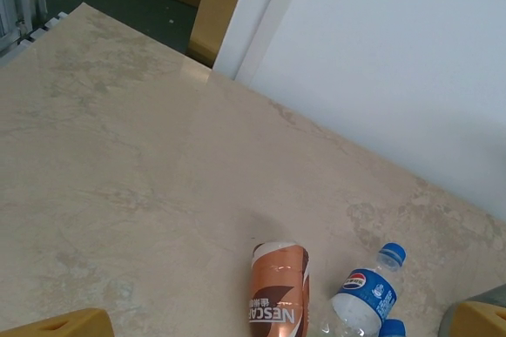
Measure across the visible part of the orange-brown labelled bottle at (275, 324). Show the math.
Real size ≈ 5.3 cm
Opposite edges: (250, 324), (307, 324)
Size in the image = 307 - 250 = 57 px
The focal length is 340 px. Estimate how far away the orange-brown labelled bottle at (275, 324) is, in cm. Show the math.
Depth = focal length × real size / size in the image = 340 × 5.3 / 57 = 31.6 cm
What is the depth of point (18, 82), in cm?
36.5
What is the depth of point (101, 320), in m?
0.090
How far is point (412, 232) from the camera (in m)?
0.524
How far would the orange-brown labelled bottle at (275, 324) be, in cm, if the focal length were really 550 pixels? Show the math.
Depth = focal length × real size / size in the image = 550 × 5.3 / 57 = 51.1 cm
